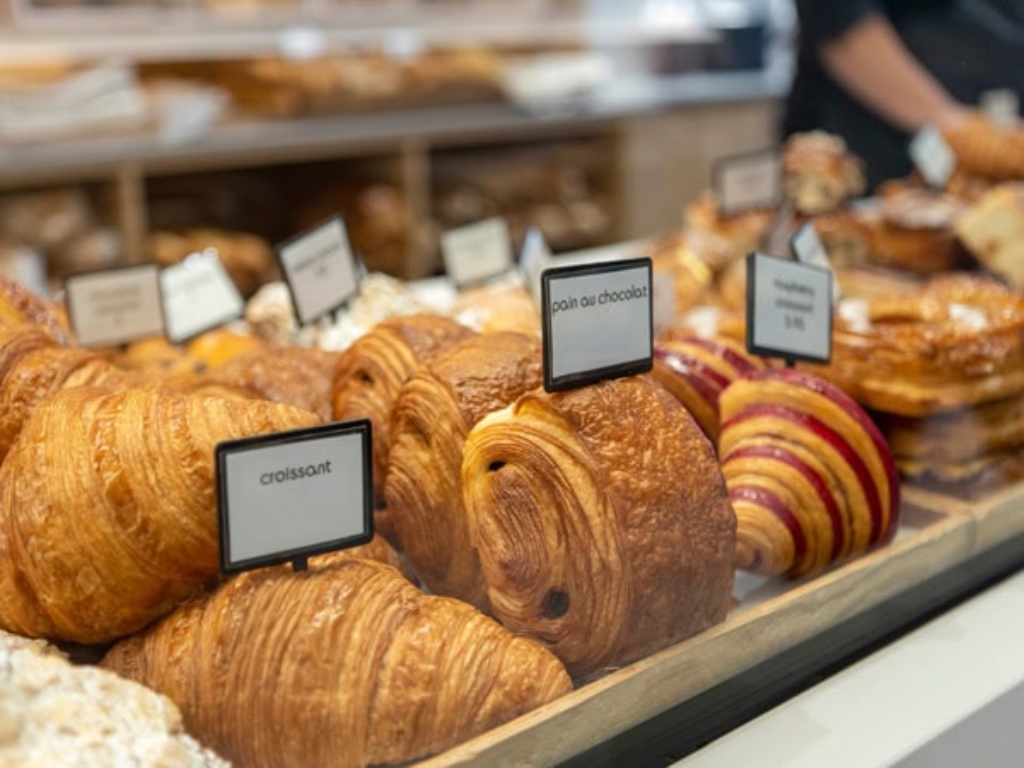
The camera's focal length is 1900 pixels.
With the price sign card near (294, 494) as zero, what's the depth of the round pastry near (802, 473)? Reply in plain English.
Around 13.8 cm, I think.
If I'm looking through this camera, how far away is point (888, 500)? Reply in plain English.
Its depth is about 89.5 cm.
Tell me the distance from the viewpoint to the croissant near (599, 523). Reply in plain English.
Maybe 75.5 cm.
